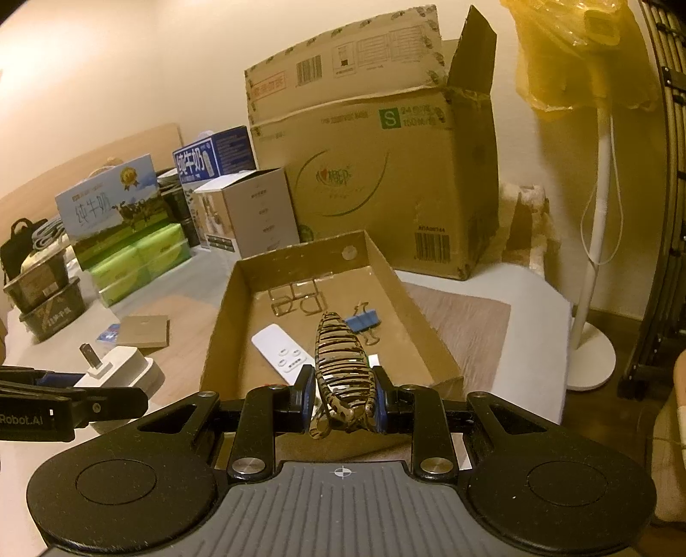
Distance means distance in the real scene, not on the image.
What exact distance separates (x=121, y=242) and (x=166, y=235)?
0.122 m

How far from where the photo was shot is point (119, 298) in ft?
2.027

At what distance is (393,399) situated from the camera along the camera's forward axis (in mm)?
96

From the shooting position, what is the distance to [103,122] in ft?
4.199

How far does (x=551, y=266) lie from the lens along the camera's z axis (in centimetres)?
90.8

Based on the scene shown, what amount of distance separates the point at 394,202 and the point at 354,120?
0.134 metres

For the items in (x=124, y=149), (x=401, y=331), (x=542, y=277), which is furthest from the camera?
(x=124, y=149)

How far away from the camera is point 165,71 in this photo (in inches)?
56.54

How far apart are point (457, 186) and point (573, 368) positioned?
2.410ft

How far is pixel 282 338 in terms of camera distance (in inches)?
14.60

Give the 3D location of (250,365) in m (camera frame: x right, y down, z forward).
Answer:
(-0.109, 0.082, 0.369)

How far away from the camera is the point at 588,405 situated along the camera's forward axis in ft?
2.205

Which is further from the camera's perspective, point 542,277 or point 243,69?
point 243,69

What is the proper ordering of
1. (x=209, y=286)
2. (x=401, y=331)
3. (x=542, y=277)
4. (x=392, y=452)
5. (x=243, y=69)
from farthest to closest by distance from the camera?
(x=243, y=69) → (x=209, y=286) → (x=542, y=277) → (x=401, y=331) → (x=392, y=452)

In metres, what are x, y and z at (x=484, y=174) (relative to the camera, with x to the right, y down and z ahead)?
(0.232, -0.199, 0.459)

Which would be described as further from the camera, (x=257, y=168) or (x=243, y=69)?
(x=243, y=69)

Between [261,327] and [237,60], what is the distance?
4.748 ft

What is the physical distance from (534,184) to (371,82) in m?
0.709

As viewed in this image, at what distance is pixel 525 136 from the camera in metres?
0.750

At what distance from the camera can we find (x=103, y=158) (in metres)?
1.328

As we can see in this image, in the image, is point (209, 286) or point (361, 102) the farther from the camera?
point (209, 286)

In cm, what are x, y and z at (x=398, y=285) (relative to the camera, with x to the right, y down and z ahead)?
(6.5, -1.3, 36.0)

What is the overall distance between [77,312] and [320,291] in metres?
0.635
